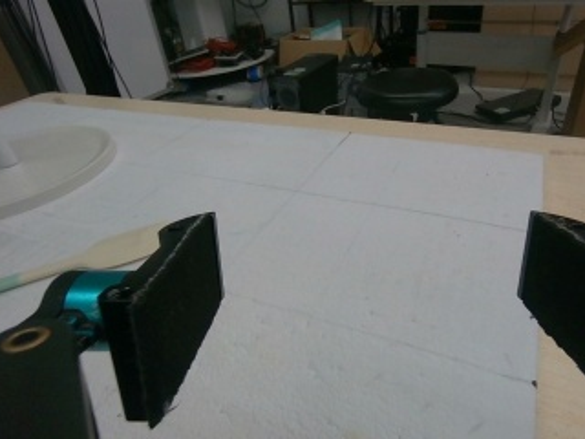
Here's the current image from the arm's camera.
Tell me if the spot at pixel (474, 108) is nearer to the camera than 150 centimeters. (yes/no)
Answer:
No.
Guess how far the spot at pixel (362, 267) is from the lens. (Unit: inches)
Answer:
10.3 inches.
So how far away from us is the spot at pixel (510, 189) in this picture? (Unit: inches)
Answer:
12.3 inches.
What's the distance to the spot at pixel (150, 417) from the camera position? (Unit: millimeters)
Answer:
72 millimeters.
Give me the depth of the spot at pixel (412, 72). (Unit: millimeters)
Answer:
1289 millimeters.
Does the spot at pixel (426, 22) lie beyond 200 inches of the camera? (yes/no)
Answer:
No.
